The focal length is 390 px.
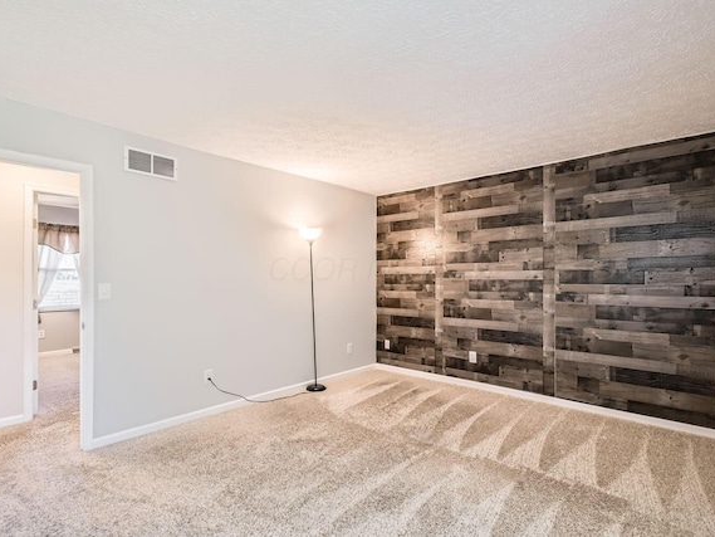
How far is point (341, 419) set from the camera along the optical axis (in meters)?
3.36

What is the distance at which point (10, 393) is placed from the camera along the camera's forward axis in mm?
3200

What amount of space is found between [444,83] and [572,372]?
2.92 meters

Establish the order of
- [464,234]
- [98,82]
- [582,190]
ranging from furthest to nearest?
[464,234]
[582,190]
[98,82]

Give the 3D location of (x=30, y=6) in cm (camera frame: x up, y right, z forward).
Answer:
(108, -135, 159)

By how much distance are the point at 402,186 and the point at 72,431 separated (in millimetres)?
3983

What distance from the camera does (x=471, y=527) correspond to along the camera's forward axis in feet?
6.37

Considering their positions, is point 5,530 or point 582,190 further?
point 582,190

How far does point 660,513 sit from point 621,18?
95.2 inches

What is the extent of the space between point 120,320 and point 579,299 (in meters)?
3.92

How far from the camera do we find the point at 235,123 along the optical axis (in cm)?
281

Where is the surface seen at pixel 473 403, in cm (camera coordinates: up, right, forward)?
(-130, 111, 380)

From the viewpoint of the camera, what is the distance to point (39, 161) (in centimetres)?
255

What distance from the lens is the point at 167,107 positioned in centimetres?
255

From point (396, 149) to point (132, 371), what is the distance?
109 inches

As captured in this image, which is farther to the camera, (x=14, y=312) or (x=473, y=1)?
(x=14, y=312)

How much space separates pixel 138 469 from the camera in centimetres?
246

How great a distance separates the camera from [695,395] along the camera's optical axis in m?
3.14

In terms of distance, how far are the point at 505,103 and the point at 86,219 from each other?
2986 mm

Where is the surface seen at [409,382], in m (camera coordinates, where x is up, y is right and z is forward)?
(-1.31, 0.59, 4.50)

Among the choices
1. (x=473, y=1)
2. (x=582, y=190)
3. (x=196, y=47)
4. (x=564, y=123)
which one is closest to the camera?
(x=473, y=1)

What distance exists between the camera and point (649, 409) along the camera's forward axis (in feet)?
10.9

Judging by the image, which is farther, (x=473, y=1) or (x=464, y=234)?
(x=464, y=234)
